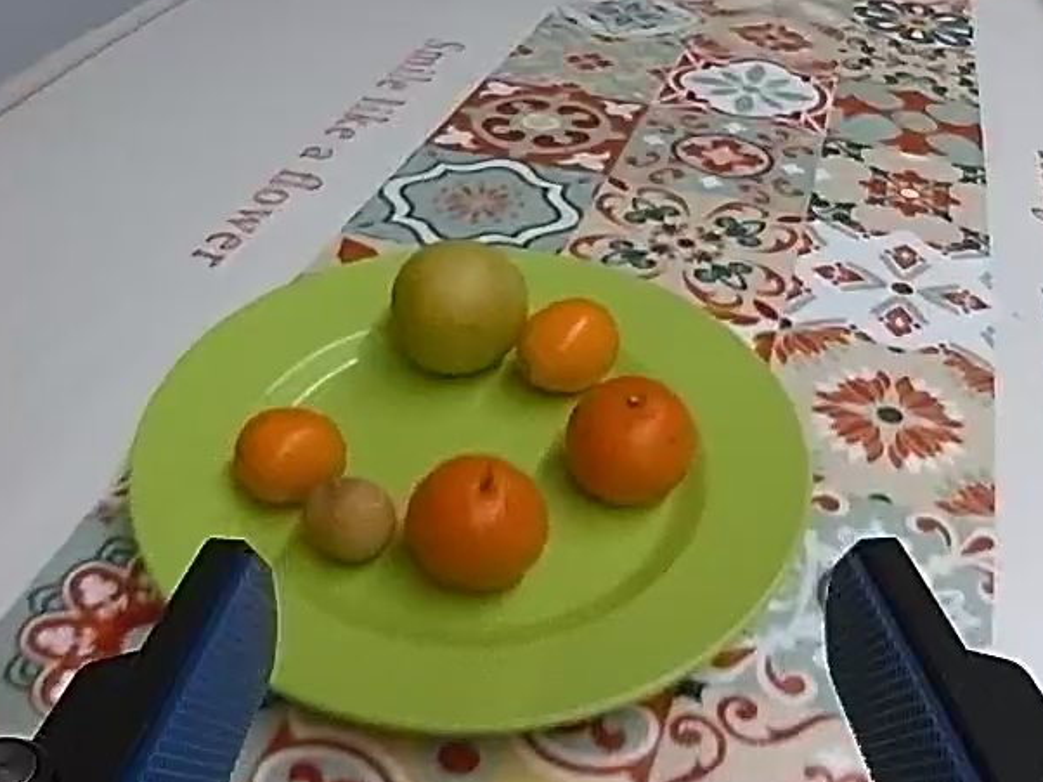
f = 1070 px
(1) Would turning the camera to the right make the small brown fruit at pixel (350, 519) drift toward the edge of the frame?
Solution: yes
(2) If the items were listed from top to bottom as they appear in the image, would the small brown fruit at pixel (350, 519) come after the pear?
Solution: yes
